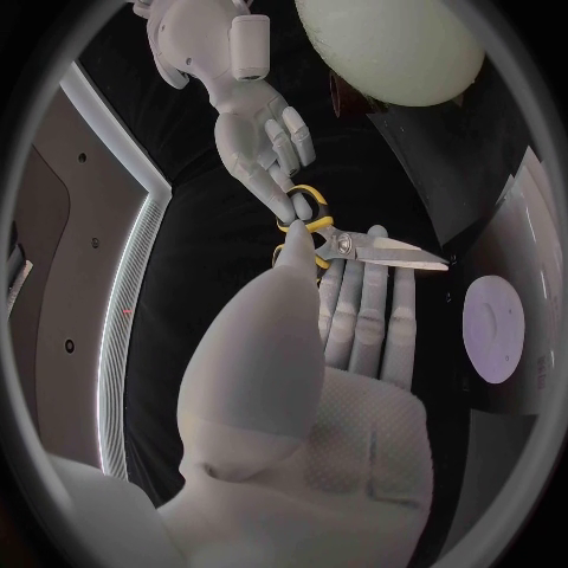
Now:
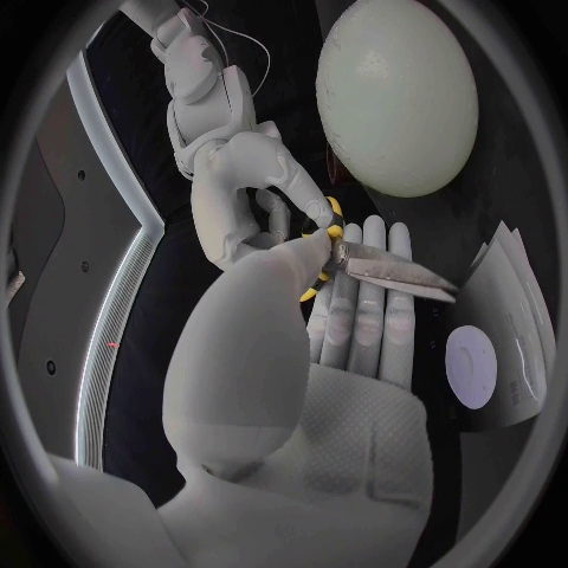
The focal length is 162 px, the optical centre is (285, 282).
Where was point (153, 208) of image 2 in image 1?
[158, 174]
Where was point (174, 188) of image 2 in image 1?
[177, 151]
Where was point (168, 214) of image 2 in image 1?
[174, 177]
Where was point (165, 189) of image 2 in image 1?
[168, 153]
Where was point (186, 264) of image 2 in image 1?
[195, 222]
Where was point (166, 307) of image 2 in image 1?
[177, 267]
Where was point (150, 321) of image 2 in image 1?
[164, 283]
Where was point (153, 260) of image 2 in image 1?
[163, 225]
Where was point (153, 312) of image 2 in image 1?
[165, 275]
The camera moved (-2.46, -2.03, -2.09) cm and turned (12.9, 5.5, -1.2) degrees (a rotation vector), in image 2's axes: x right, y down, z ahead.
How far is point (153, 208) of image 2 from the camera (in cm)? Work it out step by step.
Same point in image 1: (158, 174)
Lens distortion: too large to triangulate
Depth ≈ 116.4 cm
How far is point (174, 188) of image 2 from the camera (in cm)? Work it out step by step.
Same point in image 1: (177, 151)
Lens distortion: too large to triangulate
Depth ≈ 111.1 cm
